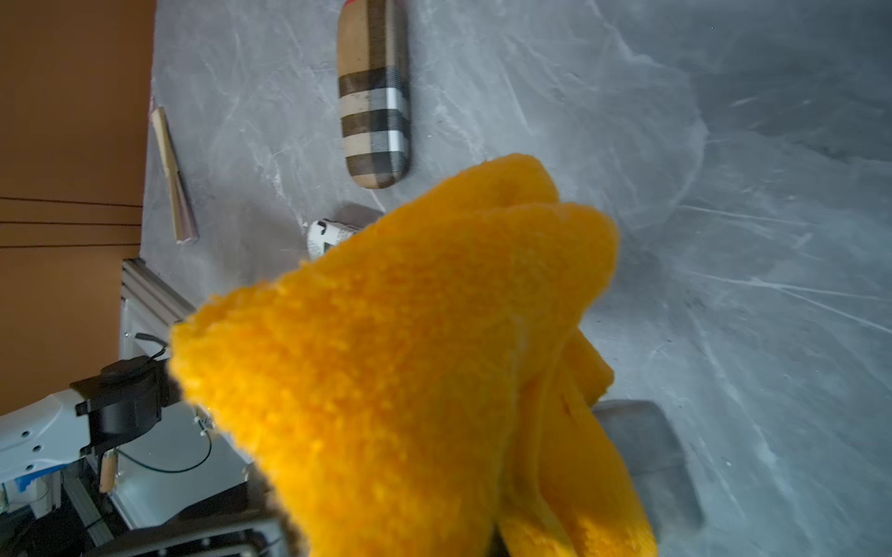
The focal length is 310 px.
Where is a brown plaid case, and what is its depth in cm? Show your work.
Pixel: (373, 59)
Edges: (339, 95), (407, 92)
Apparent size = sqrt((407 - 339)**2 + (95 - 92)**2) = 68 px
True size ~ 6.2 cm
Distance = focal length * true size / apparent size = 310 * 6.2 / 68 = 28.3 cm
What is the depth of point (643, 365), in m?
0.230
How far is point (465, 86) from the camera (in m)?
0.272
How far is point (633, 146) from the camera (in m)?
0.221
